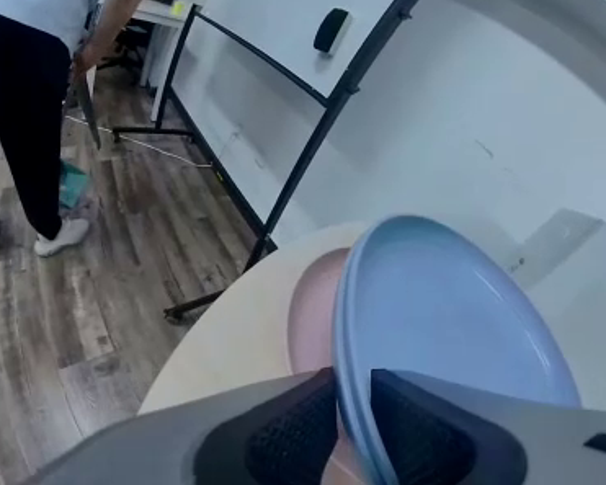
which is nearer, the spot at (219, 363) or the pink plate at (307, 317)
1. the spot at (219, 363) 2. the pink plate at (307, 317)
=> 1.
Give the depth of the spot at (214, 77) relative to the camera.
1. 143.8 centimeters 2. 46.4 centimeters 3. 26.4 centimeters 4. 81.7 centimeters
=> 1.
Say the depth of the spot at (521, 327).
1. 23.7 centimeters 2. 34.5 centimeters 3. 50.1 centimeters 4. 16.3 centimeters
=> 4.
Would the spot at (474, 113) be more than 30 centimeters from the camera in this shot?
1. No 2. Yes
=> 2.
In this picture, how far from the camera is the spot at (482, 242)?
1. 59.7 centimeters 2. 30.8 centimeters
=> 1.
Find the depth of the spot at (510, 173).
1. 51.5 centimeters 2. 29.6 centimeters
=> 1.
